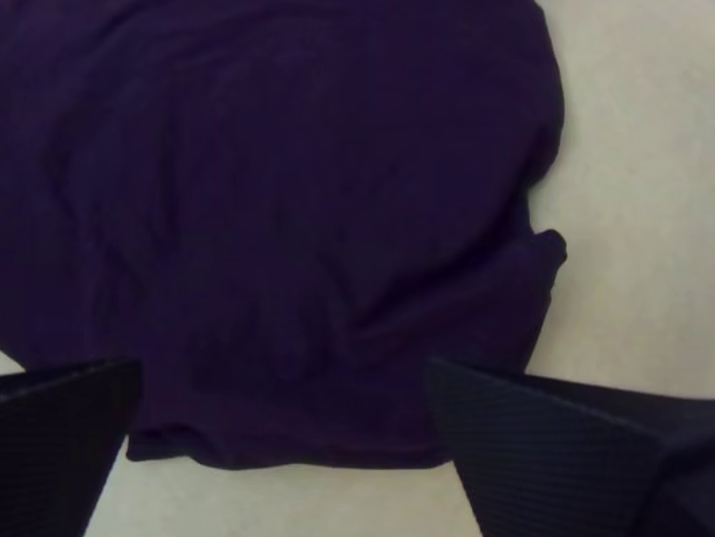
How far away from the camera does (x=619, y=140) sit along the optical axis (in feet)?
0.978

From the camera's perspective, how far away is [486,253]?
0.845 ft

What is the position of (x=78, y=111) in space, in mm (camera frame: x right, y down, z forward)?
(-224, -128, 320)

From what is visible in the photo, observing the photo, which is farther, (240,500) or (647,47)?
(647,47)

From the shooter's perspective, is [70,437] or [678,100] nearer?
[70,437]

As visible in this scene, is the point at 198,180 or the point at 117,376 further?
the point at 198,180

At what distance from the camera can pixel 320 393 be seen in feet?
0.795

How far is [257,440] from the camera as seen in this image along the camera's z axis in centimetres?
22.5

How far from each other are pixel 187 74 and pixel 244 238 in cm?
15.4

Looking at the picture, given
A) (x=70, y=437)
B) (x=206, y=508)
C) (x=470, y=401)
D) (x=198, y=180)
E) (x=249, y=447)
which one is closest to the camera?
(x=70, y=437)

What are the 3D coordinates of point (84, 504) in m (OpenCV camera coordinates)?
(-0.050, 0.046, 0.070)

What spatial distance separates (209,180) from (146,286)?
0.081 metres

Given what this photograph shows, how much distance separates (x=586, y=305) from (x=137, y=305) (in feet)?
0.933

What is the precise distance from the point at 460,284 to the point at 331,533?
0.160 m

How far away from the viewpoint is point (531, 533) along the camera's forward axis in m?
0.069

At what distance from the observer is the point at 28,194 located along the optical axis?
305 millimetres

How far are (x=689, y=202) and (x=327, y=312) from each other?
275mm

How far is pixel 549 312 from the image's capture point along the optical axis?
0.272 metres

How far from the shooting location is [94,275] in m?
0.287

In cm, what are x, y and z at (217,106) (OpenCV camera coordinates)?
(-9.8, -11.6, 31.3)

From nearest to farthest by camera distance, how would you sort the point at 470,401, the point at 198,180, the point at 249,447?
the point at 470,401 < the point at 249,447 < the point at 198,180

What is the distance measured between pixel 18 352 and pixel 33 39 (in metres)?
0.323

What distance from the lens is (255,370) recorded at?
0.247 meters
